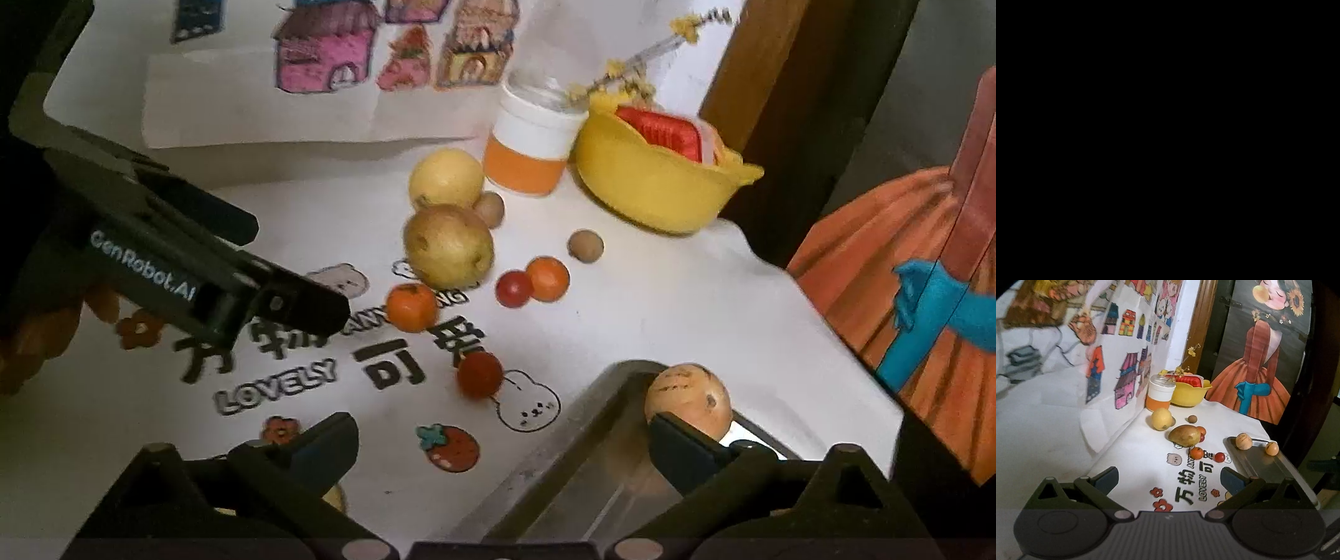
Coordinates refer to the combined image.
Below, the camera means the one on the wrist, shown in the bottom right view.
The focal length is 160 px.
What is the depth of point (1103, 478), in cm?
11.0
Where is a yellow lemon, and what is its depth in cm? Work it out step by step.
Location: (1161, 419)
Edge pixels: (1151, 426), (1171, 413)
Apparent size = √((1171 − 1151)² + (426 − 413)²) = 24 px
Real size ≈ 6.0 cm
Depth = focal length × real size / apparent size = 160 × 6.0 / 24 = 40.0 cm
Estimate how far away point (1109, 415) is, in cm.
27.0
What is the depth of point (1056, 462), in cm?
16.1
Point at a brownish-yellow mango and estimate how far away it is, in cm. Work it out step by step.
Location: (1184, 435)
Edge pixels: (1172, 429), (1199, 441)
Apparent size = √((1199 − 1172)² + (441 − 429)²) = 30 px
Real size ≈ 6.8 cm
Depth = focal length × real size / apparent size = 160 × 6.8 / 30 = 36.3 cm
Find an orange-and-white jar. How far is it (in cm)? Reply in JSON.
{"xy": [1160, 393], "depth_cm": 47.3}
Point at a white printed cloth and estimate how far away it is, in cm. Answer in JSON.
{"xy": [1134, 452], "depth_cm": 32.2}
